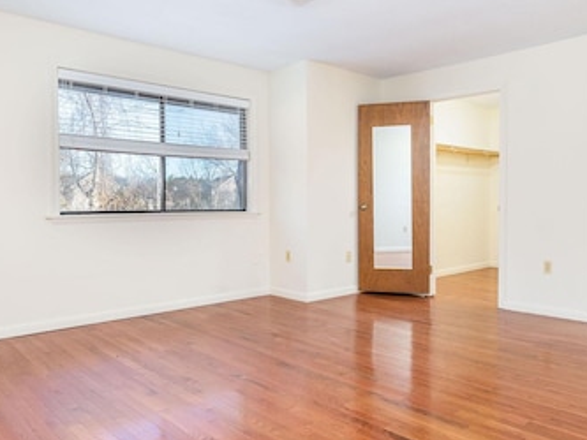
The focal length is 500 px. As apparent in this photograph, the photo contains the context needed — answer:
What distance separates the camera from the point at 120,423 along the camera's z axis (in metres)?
2.34

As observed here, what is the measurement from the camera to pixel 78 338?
12.5 ft

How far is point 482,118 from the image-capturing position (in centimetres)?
677

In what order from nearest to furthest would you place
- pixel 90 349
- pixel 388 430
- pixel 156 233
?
pixel 388 430 < pixel 90 349 < pixel 156 233

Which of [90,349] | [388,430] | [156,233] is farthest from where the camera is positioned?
[156,233]

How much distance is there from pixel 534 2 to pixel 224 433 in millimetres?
3223

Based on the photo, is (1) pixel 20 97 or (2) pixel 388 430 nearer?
(2) pixel 388 430

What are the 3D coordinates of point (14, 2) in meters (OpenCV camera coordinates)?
(-1.86, -1.47, 3.56)

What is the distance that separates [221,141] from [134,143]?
2.89ft

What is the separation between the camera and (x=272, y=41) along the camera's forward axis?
167 inches

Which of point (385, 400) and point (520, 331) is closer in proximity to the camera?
point (385, 400)

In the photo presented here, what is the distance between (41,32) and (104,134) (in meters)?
0.85

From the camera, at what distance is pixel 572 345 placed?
3232 millimetres

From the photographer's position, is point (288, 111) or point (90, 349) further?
point (288, 111)

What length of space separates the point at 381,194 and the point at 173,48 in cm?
248

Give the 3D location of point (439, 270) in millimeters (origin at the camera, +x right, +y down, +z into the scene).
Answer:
(1959, 667, 6386)

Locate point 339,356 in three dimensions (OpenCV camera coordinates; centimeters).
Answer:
(31, 88, 318)

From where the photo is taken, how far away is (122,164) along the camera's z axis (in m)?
4.39

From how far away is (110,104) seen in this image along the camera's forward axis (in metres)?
4.32

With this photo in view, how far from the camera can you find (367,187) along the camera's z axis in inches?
209

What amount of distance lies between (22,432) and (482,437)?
6.53 ft

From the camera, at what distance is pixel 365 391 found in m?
2.57

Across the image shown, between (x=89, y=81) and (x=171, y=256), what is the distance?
63.5 inches
